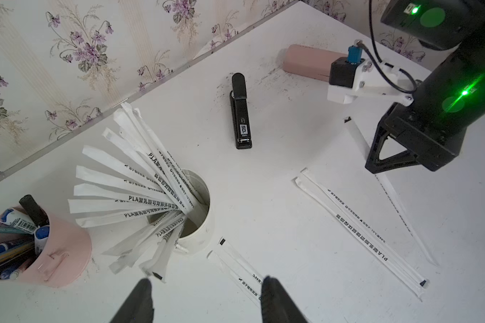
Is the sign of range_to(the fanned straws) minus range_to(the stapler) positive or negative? negative
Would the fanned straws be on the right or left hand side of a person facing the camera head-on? right
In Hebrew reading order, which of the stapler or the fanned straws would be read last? the fanned straws
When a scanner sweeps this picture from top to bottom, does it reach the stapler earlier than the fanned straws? yes
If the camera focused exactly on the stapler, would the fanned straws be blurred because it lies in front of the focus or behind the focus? in front of the focus
